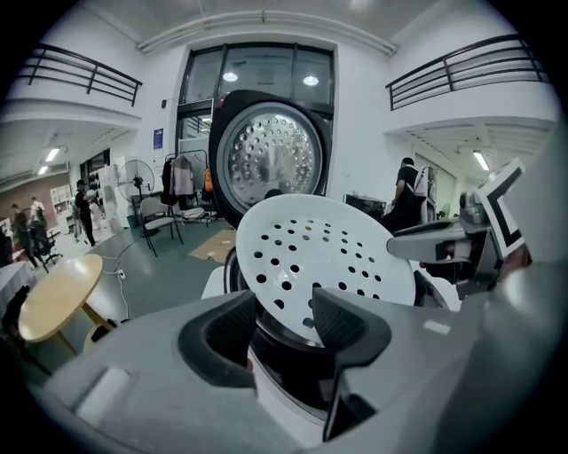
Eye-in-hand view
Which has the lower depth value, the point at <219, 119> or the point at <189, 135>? point at <219, 119>
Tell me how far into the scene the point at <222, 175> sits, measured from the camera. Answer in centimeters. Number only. 19
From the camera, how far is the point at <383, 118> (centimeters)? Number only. 204
